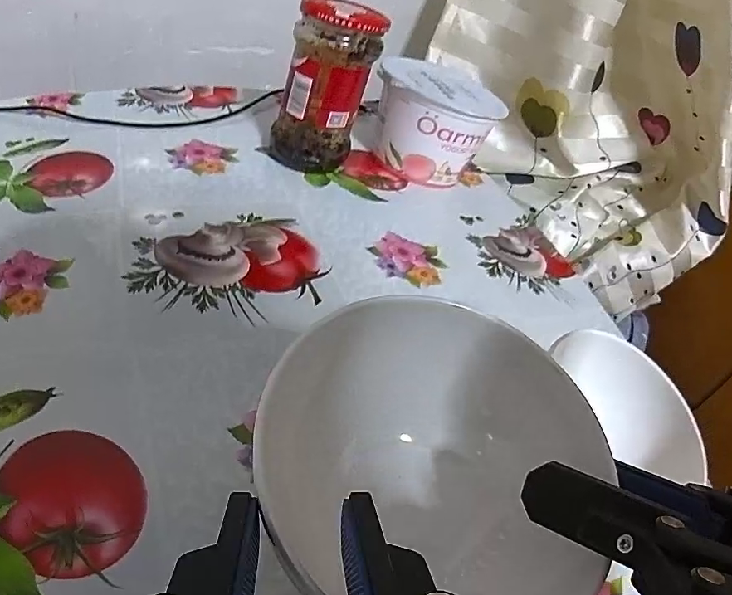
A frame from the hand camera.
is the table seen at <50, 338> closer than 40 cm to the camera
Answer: yes
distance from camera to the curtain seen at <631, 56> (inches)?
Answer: Maybe 21.6 in.
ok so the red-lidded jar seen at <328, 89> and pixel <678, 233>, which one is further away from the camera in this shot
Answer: I think pixel <678, 233>.
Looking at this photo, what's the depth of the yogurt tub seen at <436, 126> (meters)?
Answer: Somewhere near 0.399 m.
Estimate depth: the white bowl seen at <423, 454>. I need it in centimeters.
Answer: Approximately 17.5 cm.
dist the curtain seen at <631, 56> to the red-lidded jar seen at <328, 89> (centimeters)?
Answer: Roughly 45.7 cm.
